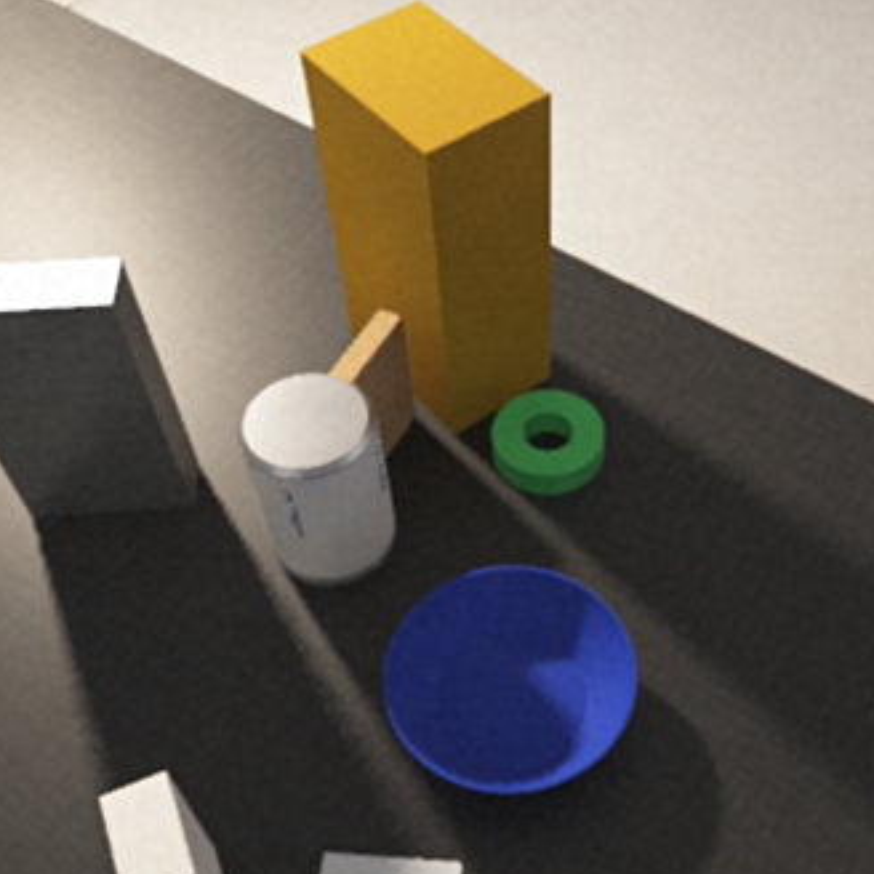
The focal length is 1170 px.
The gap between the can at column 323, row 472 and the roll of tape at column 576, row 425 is 7 centimetres.
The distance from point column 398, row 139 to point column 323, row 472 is 18 centimetres.
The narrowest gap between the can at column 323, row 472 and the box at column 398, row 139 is 7 centimetres.
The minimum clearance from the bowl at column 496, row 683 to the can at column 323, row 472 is 5 centimetres.
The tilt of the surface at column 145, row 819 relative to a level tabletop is 0°.
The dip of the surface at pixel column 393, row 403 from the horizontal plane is 90°.
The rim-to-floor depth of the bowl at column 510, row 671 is 3 centimetres.
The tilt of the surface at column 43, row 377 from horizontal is 90°.
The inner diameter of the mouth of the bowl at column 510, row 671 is 13 centimetres.
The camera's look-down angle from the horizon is 50°.
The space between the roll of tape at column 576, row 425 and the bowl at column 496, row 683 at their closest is 8 centimetres.
